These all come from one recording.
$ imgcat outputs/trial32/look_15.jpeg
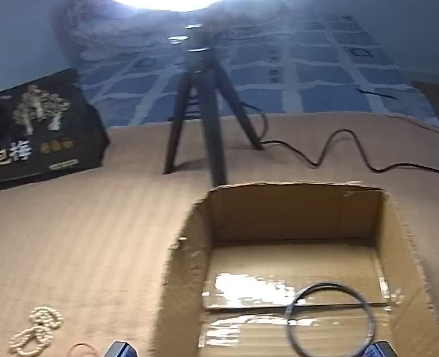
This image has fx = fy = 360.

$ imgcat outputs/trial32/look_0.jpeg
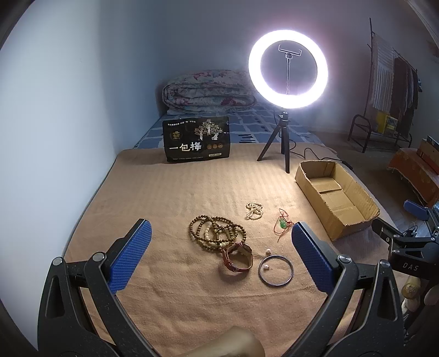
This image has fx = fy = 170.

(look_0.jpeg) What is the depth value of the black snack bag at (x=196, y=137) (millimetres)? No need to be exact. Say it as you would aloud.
Five hundred seventy-eight millimetres
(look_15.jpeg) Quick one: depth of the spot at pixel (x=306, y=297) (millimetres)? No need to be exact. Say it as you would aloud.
Two hundred seventy-two millimetres
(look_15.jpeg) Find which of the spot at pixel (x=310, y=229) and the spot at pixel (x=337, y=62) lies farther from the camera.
The spot at pixel (x=337, y=62)
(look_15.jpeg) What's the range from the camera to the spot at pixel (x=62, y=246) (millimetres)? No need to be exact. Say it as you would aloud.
Three hundred eighty-four millimetres
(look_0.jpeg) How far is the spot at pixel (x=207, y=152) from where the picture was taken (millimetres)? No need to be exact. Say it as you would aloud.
Six hundred three millimetres
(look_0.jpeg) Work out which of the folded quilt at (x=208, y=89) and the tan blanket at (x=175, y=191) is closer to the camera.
The tan blanket
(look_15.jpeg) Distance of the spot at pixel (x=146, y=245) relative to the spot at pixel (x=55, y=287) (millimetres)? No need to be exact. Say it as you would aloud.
One hundred ten millimetres
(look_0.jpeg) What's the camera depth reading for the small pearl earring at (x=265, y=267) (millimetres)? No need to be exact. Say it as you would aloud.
Two hundred eighty millimetres
